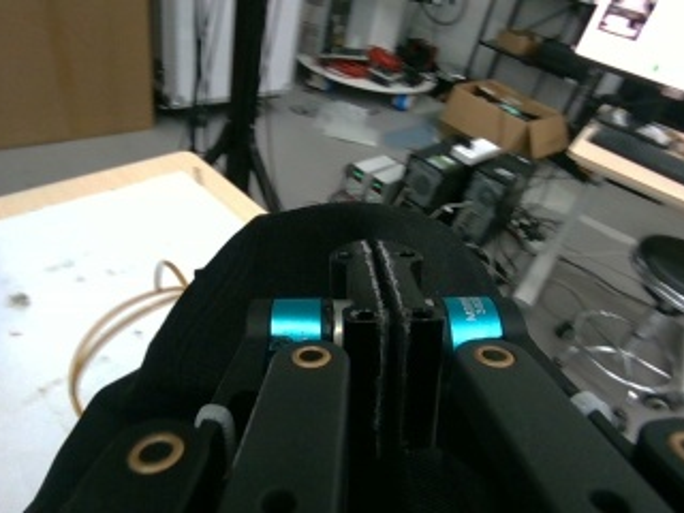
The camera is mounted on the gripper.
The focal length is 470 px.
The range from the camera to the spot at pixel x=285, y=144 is 2.4m.
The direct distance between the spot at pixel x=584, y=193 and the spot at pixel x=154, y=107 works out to 2.0m.
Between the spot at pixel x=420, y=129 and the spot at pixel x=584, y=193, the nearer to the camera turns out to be the spot at pixel x=584, y=193.
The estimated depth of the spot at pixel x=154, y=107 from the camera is 2.3m.
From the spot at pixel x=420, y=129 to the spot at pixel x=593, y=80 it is 1.0m.
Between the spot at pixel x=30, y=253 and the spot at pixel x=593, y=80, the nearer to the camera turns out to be the spot at pixel x=30, y=253.
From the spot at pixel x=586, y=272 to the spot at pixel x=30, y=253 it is 2.1m.
